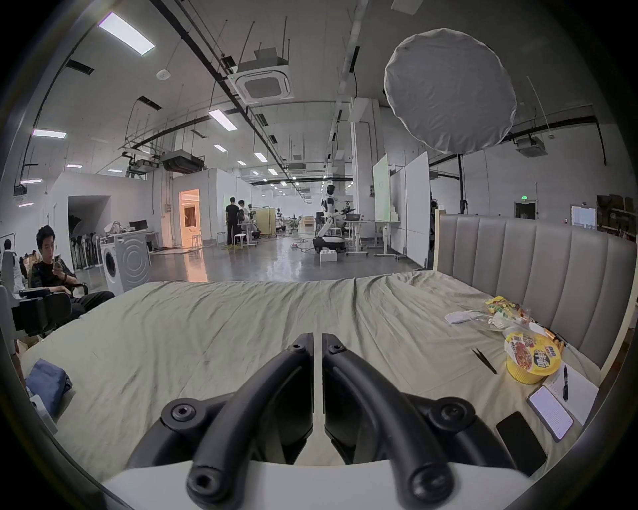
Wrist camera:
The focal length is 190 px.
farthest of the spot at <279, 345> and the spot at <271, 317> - the spot at <271, 317>
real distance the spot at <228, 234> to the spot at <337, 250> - 381 centimeters
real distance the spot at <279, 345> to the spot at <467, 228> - 96 centimeters
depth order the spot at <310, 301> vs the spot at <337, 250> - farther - the spot at <337, 250>
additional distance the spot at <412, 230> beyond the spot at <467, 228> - 228 centimeters
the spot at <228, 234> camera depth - 573 centimeters
